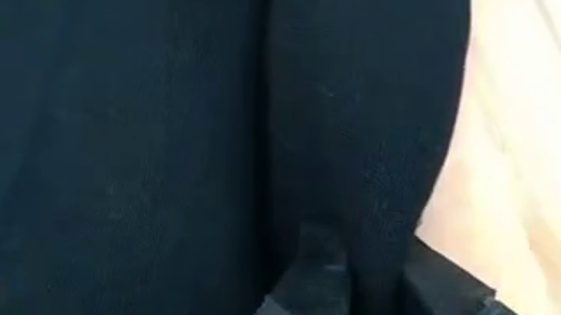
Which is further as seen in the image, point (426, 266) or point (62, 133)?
point (62, 133)

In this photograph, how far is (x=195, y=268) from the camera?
0.11 metres

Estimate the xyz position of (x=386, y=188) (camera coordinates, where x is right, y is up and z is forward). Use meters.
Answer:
(0.019, -0.005, 0.101)

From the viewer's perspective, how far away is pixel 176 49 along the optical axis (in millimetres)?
120

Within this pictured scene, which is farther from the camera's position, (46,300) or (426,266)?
(46,300)

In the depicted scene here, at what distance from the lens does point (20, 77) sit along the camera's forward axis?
0.383 feet

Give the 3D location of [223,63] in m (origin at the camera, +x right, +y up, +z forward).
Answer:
(-0.012, 0.019, 0.119)

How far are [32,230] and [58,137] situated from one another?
0.02 m

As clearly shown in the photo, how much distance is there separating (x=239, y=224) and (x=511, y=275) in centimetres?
5.6

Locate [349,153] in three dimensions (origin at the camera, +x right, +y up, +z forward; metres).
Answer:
(0.013, 0.001, 0.103)

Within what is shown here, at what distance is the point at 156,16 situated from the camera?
0.12 m

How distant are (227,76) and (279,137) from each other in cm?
1.9

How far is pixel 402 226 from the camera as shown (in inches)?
3.87

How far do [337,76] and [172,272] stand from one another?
4.8 centimetres

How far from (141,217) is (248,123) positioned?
2.8 cm

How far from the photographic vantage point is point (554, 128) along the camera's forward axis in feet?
0.41

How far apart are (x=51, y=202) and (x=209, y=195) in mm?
30

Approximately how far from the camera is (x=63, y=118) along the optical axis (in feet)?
0.38

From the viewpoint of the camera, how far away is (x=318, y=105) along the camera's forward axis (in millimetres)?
107

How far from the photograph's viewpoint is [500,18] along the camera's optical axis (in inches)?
5.20
